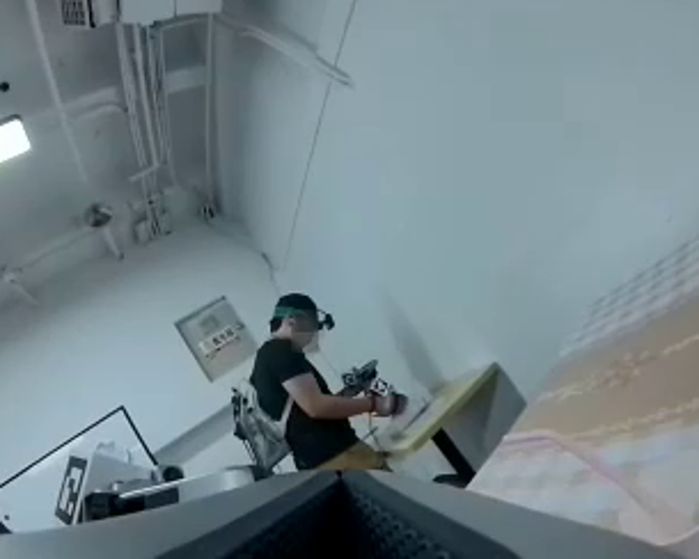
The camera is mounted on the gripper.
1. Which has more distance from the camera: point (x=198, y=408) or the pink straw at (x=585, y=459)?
I think point (x=198, y=408).
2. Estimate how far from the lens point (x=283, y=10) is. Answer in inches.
Depth: 45.1 inches.
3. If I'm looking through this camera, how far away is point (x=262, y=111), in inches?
About 58.8 inches.
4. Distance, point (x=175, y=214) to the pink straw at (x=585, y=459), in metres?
~2.219 metres
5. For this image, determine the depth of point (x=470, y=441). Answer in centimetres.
It's 147.8 centimetres away.
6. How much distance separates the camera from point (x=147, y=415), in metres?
I'd say 1.568 metres.
